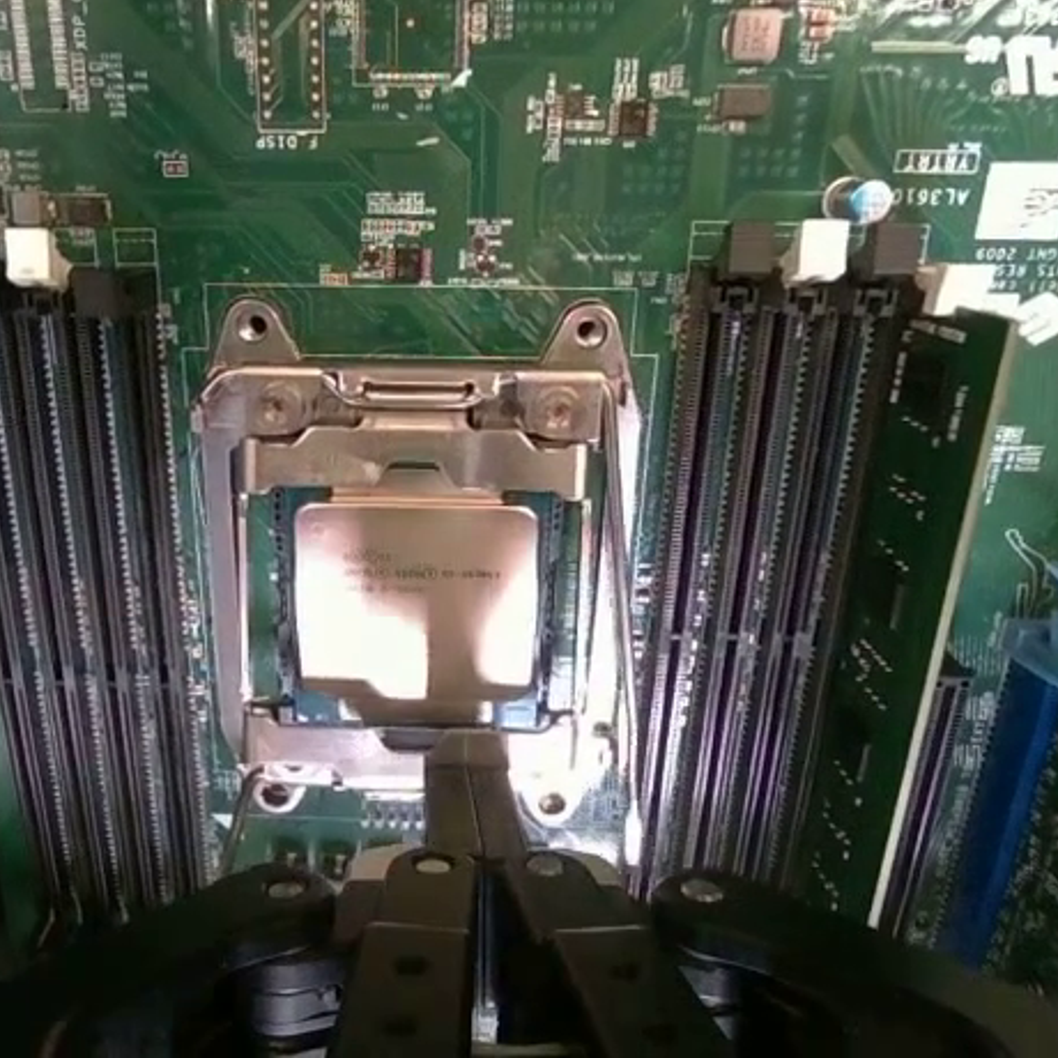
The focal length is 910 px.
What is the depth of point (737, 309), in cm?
13.6
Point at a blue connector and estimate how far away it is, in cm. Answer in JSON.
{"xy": [1040, 645], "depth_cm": 15.9}
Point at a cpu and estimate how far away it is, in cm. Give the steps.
Pixel: (415, 601)
Endpoints: (295, 602), (537, 602)
Apparent size = 537 − 295 = 242 px
Physical size ≈ 4.3 cm
Depth = focal length × physical size / apparent size = 910 × 4.3 / 242 = 16.2 cm
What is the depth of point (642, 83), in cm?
13.7
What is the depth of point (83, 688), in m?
0.178
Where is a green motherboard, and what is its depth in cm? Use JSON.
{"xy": [583, 185], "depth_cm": 14.3}
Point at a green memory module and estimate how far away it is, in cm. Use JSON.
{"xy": [937, 578], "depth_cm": 13.2}
